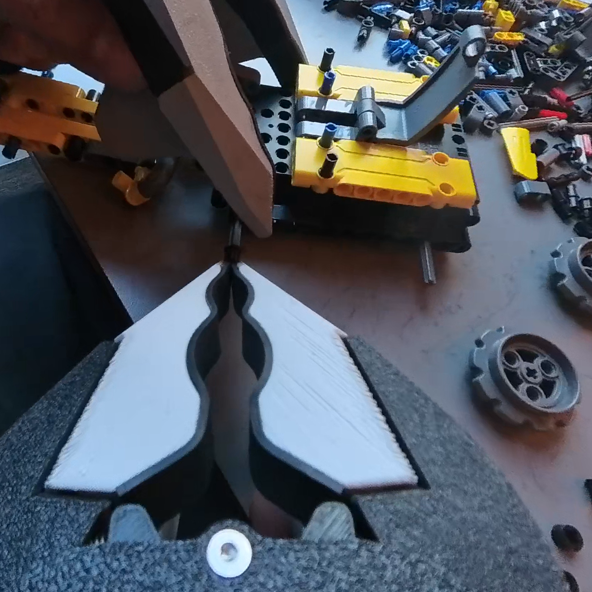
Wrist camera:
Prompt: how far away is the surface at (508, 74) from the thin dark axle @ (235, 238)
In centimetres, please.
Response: 21.2 centimeters.

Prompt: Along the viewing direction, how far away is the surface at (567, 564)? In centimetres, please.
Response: 14.1 centimeters.

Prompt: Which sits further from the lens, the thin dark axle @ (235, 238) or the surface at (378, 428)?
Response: The thin dark axle @ (235, 238).

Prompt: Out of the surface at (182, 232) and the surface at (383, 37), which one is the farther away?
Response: The surface at (383, 37).

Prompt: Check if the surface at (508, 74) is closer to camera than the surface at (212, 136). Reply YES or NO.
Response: NO.

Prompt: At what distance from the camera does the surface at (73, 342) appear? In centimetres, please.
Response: 21.8 centimeters.

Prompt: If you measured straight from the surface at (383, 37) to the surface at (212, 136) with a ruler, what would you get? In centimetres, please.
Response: 21.1 centimeters.

